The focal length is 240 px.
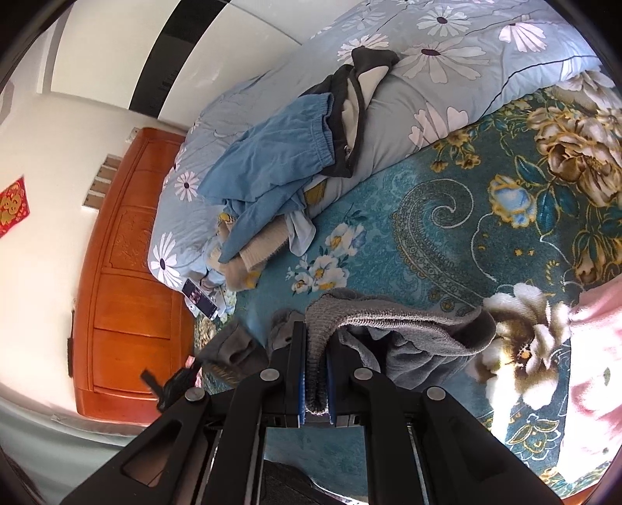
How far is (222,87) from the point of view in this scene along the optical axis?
46.31 inches

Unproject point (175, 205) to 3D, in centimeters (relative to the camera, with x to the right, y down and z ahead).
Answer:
(-57.9, -27.5, 88.3)

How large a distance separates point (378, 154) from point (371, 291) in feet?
0.828

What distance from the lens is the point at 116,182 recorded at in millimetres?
939

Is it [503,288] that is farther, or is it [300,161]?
[300,161]

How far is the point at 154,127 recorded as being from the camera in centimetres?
114.7

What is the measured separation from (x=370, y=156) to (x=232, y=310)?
0.634 m

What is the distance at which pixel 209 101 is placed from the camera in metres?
1.261

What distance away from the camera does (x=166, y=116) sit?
1.280 m

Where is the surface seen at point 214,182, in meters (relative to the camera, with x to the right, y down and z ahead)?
(-0.245, -0.223, 0.550)

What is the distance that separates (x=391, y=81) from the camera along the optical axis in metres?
0.359

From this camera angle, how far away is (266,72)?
1.006 metres

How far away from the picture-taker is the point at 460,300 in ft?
0.923

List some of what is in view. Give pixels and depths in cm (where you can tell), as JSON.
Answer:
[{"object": "pink garment", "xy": [599, 349]}, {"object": "phone", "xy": [198, 297], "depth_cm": 79.3}, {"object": "folded light-blue daisy duvet", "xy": [427, 78]}, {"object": "orange wooden headboard", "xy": [128, 272], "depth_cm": 87.5}, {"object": "grey knit garment", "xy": [404, 330]}, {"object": "teal floral bedspread", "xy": [446, 229], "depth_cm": 31.4}]

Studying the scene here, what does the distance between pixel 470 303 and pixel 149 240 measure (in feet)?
4.056

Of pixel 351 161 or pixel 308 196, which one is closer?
pixel 351 161

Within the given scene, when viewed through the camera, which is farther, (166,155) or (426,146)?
(166,155)

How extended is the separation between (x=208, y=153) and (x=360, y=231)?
2.843 ft
